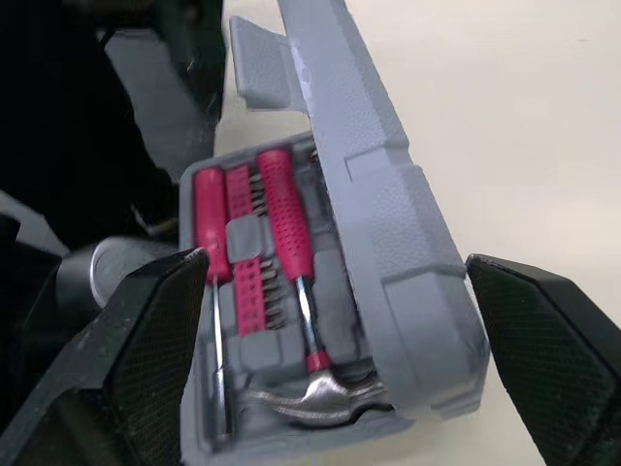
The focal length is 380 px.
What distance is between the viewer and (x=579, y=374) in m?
0.060

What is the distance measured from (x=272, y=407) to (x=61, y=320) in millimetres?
221

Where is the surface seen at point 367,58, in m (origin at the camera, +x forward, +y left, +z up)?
(0.132, -0.019, 0.062)

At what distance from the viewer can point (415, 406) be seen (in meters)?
0.087

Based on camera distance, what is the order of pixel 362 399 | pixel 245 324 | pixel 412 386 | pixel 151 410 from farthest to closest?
pixel 245 324
pixel 362 399
pixel 412 386
pixel 151 410

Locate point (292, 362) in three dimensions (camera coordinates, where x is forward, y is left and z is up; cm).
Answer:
(19.8, 1.1, -6.6)

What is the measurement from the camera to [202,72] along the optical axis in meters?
0.177

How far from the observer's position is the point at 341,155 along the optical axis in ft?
0.376

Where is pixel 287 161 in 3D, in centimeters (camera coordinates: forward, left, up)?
(26.3, 1.8, 5.1)

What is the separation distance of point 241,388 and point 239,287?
2.24 inches

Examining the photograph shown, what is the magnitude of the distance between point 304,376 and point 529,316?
144mm

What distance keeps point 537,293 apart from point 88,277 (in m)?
0.348

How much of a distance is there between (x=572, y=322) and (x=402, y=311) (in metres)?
0.034

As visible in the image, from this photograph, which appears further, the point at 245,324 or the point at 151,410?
the point at 245,324

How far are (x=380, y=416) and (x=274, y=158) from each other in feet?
0.567

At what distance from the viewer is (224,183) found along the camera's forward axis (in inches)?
10.64

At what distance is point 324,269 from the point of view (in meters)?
0.223

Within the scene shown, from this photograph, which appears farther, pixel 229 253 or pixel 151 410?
pixel 229 253

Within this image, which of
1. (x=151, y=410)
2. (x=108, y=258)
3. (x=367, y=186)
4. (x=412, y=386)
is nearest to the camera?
(x=151, y=410)

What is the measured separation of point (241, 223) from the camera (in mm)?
249

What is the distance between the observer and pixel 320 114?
125 mm

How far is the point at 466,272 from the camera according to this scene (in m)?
0.093

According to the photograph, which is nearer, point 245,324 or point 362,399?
point 362,399
